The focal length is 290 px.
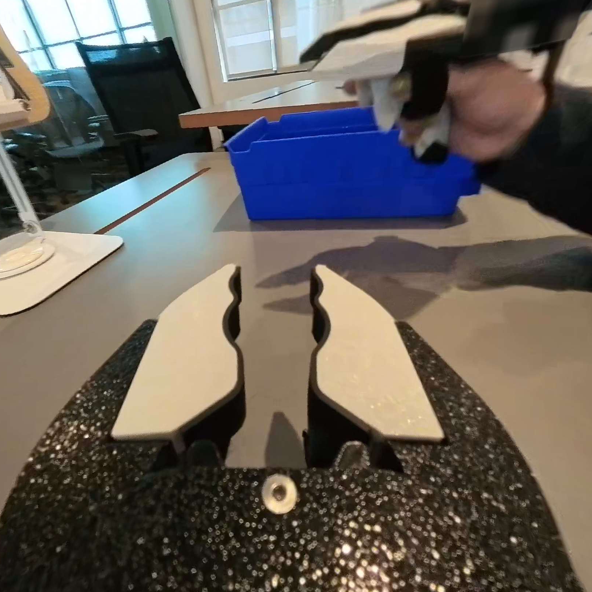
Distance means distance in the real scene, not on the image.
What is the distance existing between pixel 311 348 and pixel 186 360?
0.500 ft

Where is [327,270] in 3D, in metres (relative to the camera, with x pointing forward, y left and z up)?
(0.121, -0.012, 0.011)

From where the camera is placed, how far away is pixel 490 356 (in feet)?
0.689

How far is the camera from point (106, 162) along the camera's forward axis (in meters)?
2.878

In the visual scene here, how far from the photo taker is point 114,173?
9.599 ft

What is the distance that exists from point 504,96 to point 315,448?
25.5cm

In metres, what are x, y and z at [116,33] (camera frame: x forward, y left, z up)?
(3.579, 2.348, 3.425)

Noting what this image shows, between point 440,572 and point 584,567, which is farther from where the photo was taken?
point 584,567

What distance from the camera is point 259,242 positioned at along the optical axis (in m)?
0.363

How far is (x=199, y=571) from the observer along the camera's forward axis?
0.042m

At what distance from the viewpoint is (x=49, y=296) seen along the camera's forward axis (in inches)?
11.81

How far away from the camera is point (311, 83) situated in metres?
1.368

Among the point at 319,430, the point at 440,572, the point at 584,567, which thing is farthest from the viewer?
the point at 584,567

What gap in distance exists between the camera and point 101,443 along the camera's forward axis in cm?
5.8

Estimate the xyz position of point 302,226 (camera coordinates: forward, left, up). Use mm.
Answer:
(390, -6, 93)

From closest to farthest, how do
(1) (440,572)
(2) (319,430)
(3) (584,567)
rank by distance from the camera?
1. (1) (440,572)
2. (2) (319,430)
3. (3) (584,567)

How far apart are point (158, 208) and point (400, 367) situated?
0.516 meters

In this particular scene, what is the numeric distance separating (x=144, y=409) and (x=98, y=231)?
474mm

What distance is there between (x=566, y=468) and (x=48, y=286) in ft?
1.462

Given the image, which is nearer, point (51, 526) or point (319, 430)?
point (51, 526)

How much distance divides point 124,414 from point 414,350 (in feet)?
0.250

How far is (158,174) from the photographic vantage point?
0.665m

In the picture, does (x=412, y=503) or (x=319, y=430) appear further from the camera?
(x=319, y=430)
